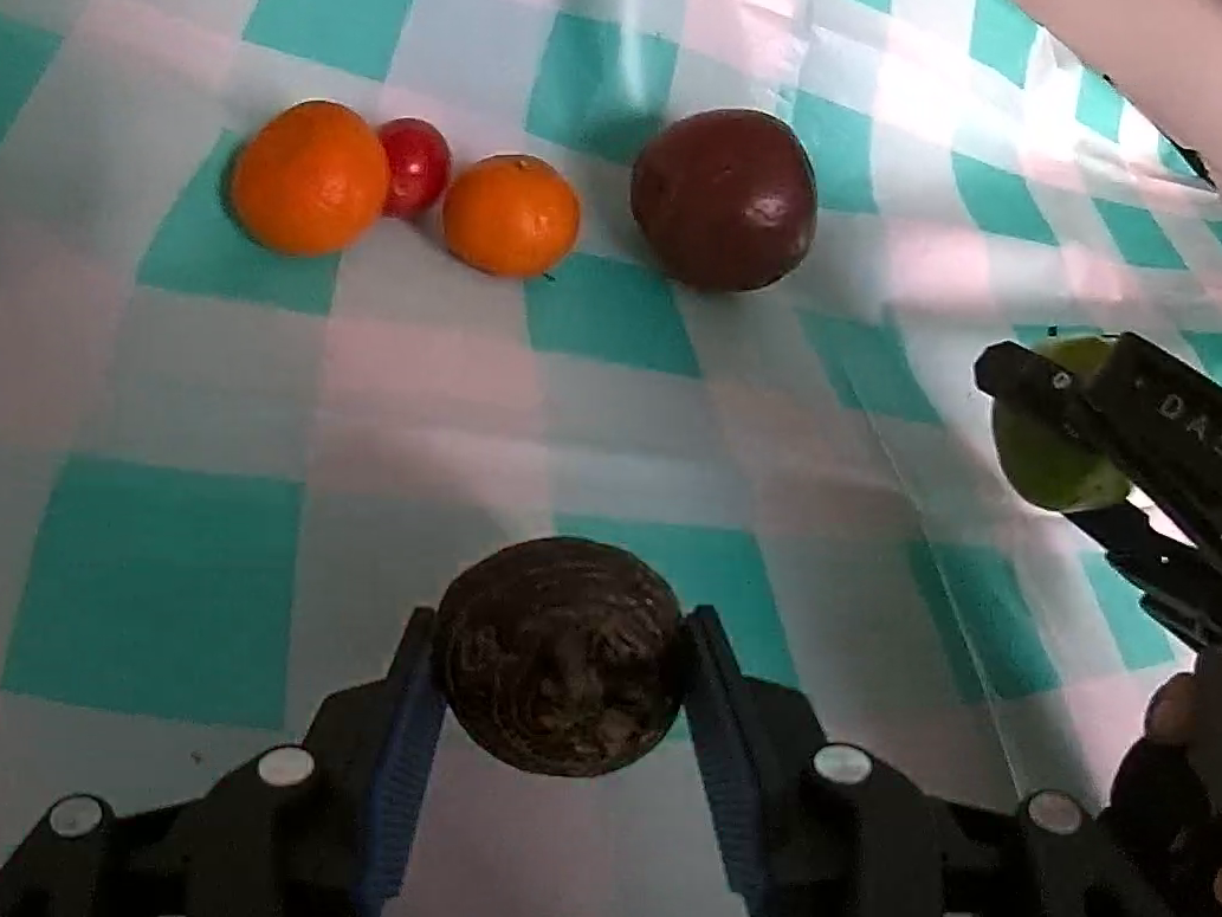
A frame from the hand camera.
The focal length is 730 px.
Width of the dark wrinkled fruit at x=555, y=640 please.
Roughly 3.5 cm.
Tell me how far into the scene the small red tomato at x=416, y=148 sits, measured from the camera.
It's 20.8 cm away.
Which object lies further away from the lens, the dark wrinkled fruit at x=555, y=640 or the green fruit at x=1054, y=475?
Probably the green fruit.
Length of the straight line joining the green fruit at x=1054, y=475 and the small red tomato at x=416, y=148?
Roughly 21.8 cm.
